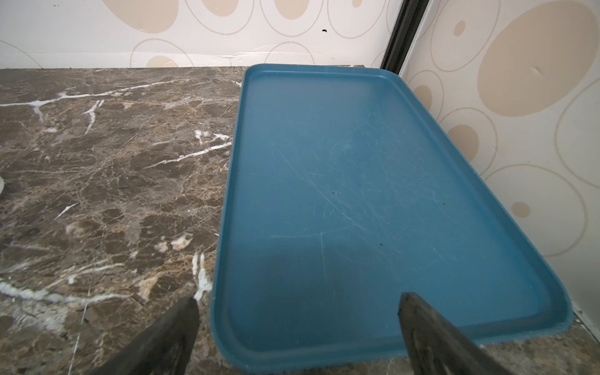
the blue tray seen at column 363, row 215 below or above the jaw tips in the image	above
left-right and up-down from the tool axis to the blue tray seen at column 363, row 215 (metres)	right 0.061, down 0.027
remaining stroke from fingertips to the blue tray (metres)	0.109
